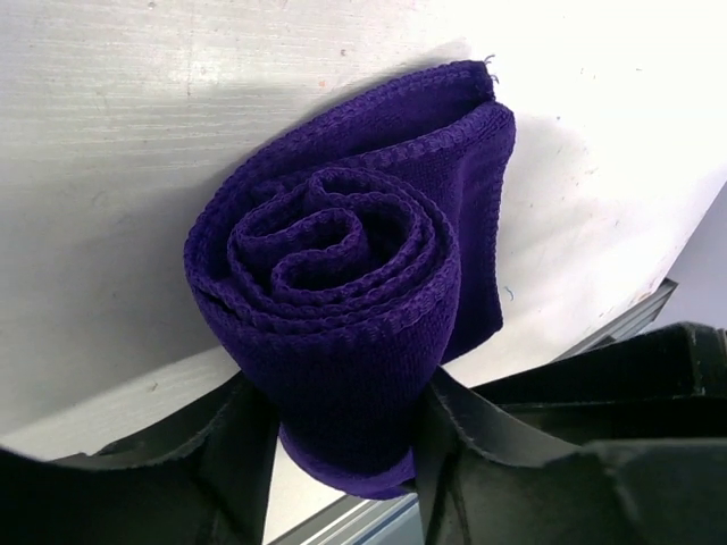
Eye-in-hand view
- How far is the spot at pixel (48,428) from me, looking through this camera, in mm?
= 125
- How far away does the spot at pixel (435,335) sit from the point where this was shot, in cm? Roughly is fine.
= 10
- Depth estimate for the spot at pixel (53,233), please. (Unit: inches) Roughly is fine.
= 4
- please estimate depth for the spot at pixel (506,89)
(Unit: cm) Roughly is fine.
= 17
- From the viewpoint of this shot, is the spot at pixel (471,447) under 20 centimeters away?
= yes
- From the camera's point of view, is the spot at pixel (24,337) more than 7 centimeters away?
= yes
